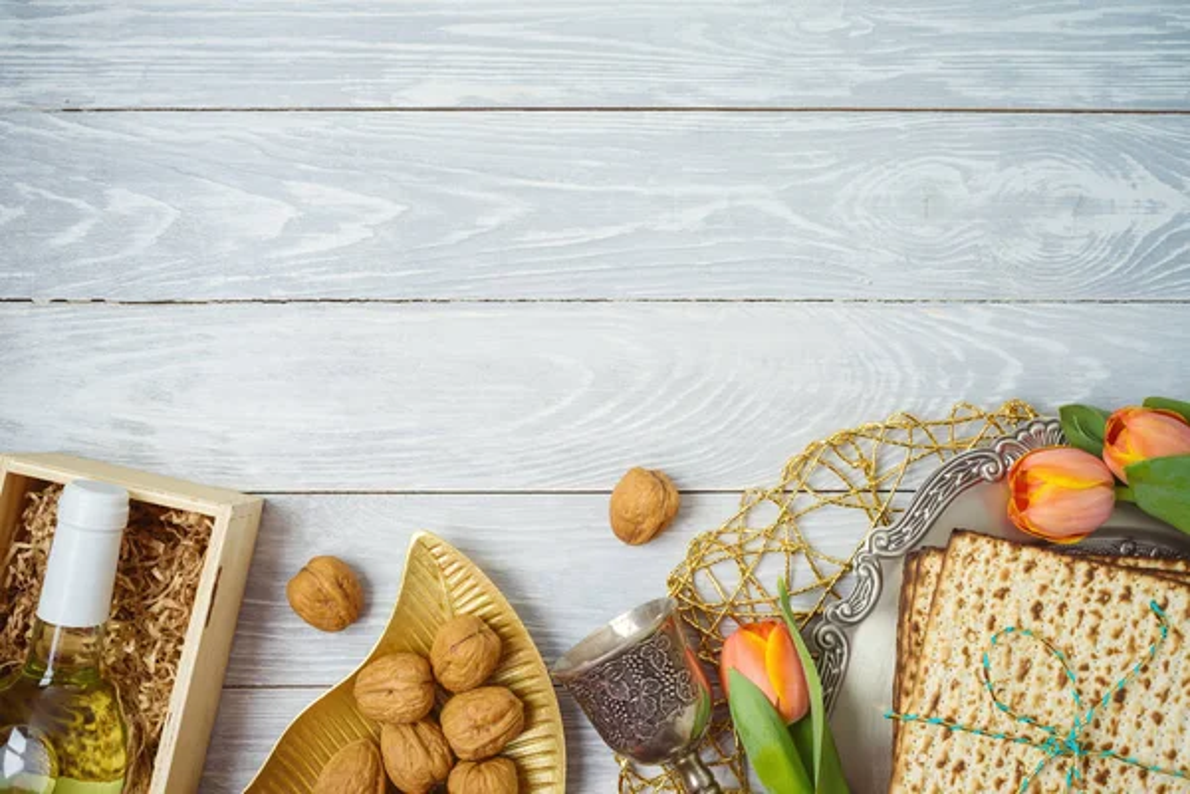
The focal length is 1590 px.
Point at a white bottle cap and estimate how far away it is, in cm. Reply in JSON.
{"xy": [84, 554], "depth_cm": 72.5}
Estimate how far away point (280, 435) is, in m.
0.862
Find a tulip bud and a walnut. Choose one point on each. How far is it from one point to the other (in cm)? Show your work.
Tulip bud: pixel (1060, 493), depth ≈ 77.3 cm
Walnut: pixel (482, 721), depth ≈ 79.1 cm
Gap in the image plane ≈ 30.4 cm
Depth gap = 79.1 − 77.3 = 1.8 cm
Total distance = √(gap in the image plane² + depth gap²) = √(30.4² + 1.8²) = 30.5 cm
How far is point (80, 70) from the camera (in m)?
0.877
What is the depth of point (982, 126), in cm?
87.5
